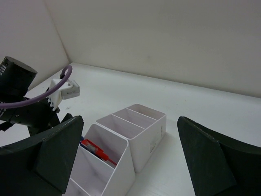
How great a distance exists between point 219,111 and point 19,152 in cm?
51.6

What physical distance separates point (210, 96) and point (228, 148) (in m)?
0.511

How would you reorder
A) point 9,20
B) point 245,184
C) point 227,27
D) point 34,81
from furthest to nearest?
point 34,81 → point 9,20 → point 227,27 → point 245,184

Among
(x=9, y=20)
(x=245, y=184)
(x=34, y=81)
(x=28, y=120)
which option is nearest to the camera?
(x=245, y=184)

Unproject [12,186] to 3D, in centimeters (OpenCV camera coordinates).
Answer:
(-4.8, 3.7, 6.5)

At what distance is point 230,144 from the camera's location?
0.080 m

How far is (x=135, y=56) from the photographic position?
652 millimetres

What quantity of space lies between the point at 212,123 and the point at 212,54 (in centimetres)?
21.2

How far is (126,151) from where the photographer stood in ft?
0.910

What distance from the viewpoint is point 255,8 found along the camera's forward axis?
0.378 metres

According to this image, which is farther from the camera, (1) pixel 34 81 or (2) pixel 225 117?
(1) pixel 34 81

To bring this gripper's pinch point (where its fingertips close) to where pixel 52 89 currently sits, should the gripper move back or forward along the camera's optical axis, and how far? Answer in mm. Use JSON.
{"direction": "forward", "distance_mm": 157}

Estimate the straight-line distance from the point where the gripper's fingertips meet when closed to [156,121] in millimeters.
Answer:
222

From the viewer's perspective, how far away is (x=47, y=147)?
89 mm

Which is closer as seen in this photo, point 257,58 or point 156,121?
point 156,121

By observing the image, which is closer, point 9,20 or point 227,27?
point 227,27

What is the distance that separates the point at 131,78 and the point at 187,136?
0.580 meters

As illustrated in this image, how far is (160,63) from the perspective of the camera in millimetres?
613

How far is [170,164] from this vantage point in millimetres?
374

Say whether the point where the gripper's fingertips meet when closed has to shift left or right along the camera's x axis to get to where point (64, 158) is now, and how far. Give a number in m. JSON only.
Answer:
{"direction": "left", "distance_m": 0.045}

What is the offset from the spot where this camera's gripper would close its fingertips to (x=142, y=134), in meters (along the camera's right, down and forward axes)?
(0.025, 0.050, 0.162)

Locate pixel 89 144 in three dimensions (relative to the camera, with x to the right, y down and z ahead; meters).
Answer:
(-0.076, 0.092, 0.310)

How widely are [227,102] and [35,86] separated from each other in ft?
2.693

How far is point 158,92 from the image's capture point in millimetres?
590

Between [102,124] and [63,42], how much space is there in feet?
2.180

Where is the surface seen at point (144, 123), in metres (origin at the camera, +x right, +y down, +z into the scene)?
(0.037, 0.062, 0.388)

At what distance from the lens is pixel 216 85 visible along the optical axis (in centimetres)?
54.7
